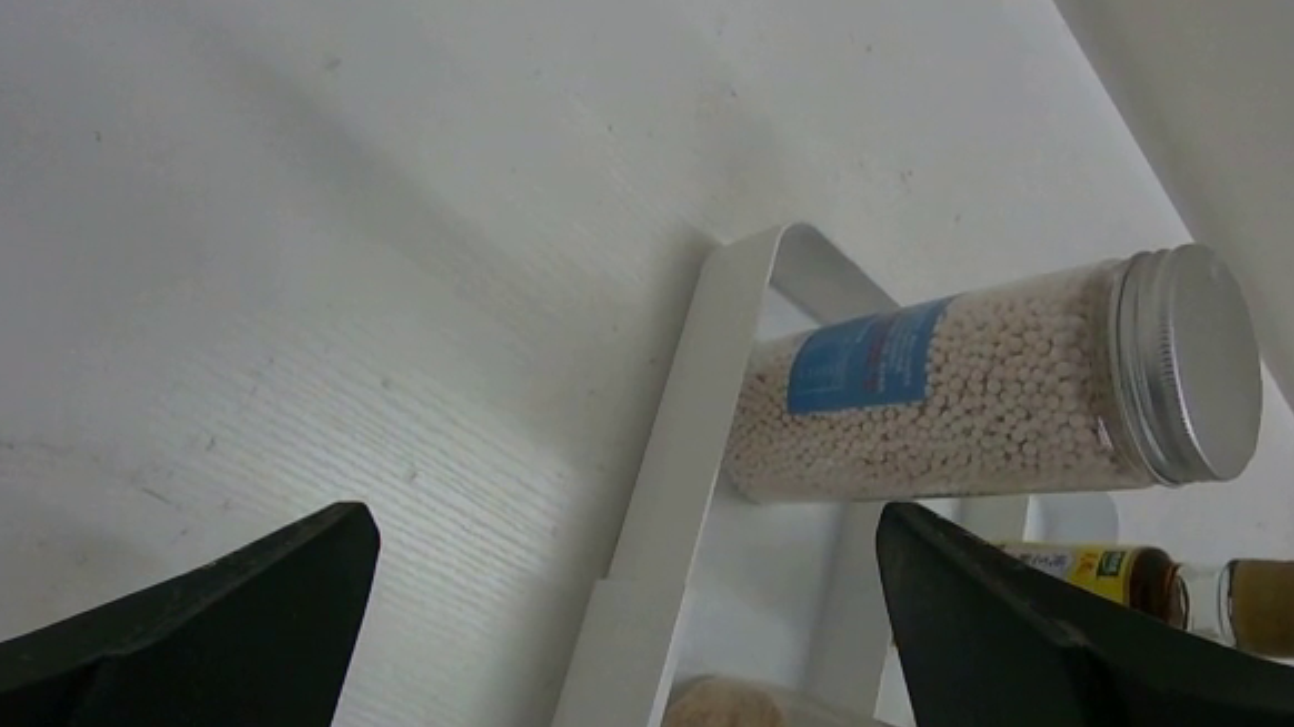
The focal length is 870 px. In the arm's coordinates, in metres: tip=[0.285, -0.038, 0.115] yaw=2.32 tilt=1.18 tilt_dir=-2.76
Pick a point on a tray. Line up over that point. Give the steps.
Tray: at (723, 583)
Going straight down, the gripper lands at: (377, 540)
Offset right in the picture ≈ 0.122 m
Offset up in the picture ≈ -0.013 m
Picture right, in the arm's axes = (cos(yaw), sin(yaw)) = (cos(2.32), sin(2.32)) = (-0.681, 0.732)
Picture up, in the arm's axes = (-sin(yaw), cos(yaw)) = (-0.732, -0.681)
Move = offset right · picture right + offset up · picture up = 0.122 · (-0.681, 0.732) + (-0.013) · (-0.732, -0.681) = (-0.074, 0.098) m
New position = tip + move = (0.285, -0.038) + (-0.074, 0.098) = (0.211, 0.060) m
Distance to move = √((-0.074)² + 0.098²) = 0.123 m
Lined up to begin with (within 0.02 m)? 0.123 ≥ 0.02, so no
